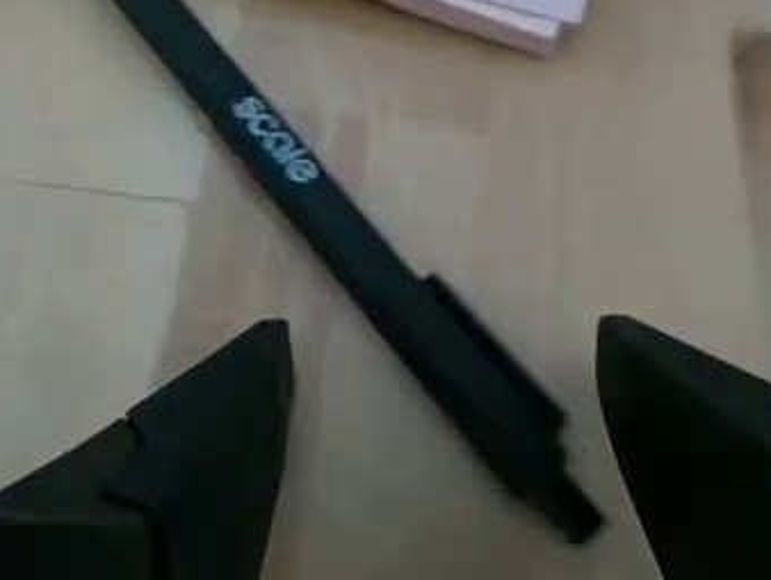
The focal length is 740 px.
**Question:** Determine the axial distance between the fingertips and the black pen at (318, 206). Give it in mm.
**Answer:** Approximately 5 millimeters.

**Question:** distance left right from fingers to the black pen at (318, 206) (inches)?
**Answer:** I'd say 0.7 inches left.

